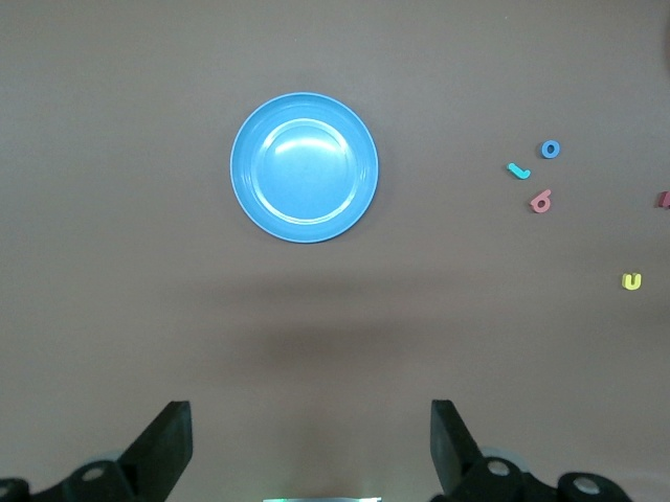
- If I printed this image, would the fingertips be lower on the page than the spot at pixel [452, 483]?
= no
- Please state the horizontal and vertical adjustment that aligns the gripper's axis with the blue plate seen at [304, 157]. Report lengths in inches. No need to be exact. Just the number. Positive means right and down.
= -1, -6
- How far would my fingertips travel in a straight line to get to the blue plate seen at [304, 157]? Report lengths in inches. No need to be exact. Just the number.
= 17
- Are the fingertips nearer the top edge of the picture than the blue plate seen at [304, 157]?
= no
